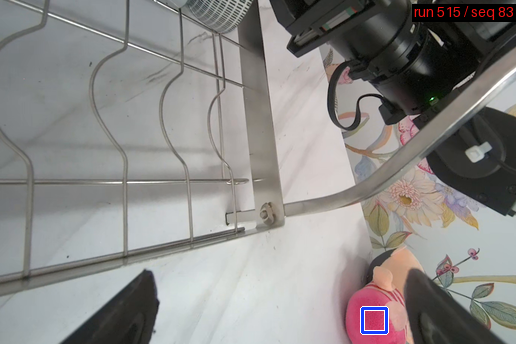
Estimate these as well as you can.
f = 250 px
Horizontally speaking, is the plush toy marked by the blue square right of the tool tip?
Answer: Yes
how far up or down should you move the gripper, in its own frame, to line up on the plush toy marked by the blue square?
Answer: You need 24.5 cm down.
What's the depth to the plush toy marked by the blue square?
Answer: The camera is 31.9 cm from the plush toy marked by the blue square.
